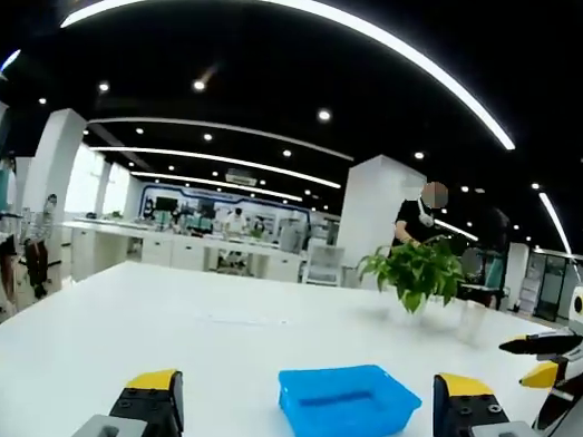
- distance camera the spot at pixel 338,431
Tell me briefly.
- The estimated depth of the spot at pixel 338,431 from the camera is 16.3 centimetres.
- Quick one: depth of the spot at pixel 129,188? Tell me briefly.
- The camera sees the spot at pixel 129,188 at a depth of 531.5 centimetres.
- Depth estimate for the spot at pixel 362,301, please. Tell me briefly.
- The range from the camera to the spot at pixel 362,301 is 100.2 centimetres.
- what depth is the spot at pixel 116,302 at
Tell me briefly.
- The camera sees the spot at pixel 116,302 at a depth of 46.1 centimetres.
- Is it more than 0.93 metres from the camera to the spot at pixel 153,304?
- no
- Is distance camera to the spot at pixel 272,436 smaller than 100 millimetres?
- no
